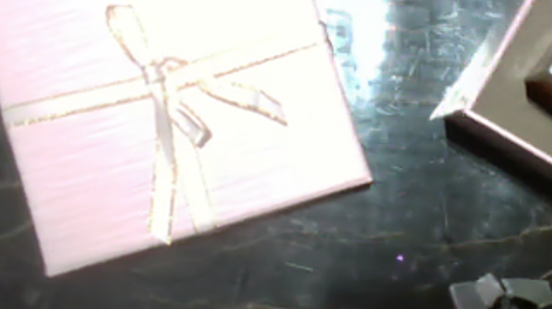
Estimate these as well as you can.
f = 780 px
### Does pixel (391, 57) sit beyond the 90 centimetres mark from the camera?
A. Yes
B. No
B.

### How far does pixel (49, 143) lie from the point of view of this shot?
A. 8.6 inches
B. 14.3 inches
B.

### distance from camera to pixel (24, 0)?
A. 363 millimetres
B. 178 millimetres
A.

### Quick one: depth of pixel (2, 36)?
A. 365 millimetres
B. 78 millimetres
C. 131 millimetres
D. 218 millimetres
A.

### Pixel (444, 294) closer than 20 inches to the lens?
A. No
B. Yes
B.

